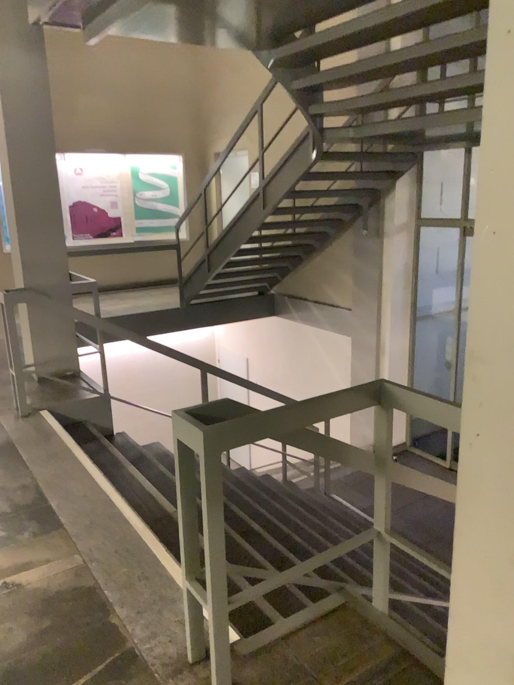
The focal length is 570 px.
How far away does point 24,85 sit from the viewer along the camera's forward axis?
4.49 metres

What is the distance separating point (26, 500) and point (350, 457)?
6.01 ft

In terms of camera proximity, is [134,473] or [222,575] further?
[134,473]

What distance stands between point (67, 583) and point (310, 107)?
3.96 meters

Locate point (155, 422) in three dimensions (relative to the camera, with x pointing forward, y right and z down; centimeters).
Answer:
(461, -82, 71)

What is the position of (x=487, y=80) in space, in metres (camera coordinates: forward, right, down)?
(1.00, 0.41, -0.45)

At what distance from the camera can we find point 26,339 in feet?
13.3

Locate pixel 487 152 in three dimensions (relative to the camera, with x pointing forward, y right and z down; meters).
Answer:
(1.03, 0.42, -0.33)

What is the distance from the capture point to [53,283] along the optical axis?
15.5ft

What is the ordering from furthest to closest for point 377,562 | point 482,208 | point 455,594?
point 377,562 → point 455,594 → point 482,208

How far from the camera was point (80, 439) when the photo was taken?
3.88m

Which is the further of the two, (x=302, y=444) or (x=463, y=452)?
(x=302, y=444)

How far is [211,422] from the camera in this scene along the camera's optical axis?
173cm

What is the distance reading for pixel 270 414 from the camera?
1.73 m

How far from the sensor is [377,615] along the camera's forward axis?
202 cm

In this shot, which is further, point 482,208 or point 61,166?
point 61,166

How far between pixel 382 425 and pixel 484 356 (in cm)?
89

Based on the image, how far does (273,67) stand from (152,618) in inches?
159

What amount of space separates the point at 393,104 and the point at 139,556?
3.46 meters

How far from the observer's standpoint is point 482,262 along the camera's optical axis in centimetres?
108

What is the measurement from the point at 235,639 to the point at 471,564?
1.05m

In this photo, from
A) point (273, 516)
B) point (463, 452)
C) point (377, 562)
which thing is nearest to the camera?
point (463, 452)

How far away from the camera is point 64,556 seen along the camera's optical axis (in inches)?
97.4
